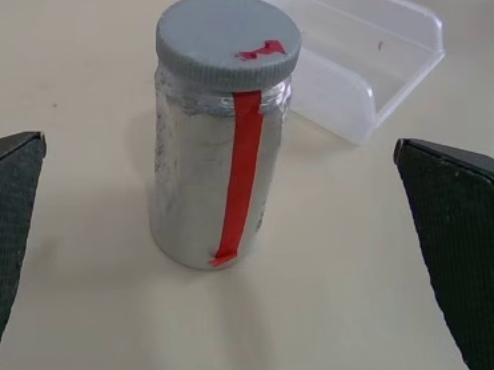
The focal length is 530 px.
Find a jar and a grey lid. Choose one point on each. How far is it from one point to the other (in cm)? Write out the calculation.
Jar: pixel (228, 48), depth ~ 17.1 cm
Grey lid: pixel (207, 32), depth ~ 17.7 cm
Gap in the image plane ~ 0.9 cm
Depth gap = 17.7 - 17.1 = 0.6 cm
Straight-line distance = sqrt(gap in the image plane**2 + depth gap**2) = sqrt(0.9**2 + 0.6**2) = 1.1 cm
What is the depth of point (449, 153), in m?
0.088
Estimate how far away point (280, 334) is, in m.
0.203
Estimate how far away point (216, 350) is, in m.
0.198
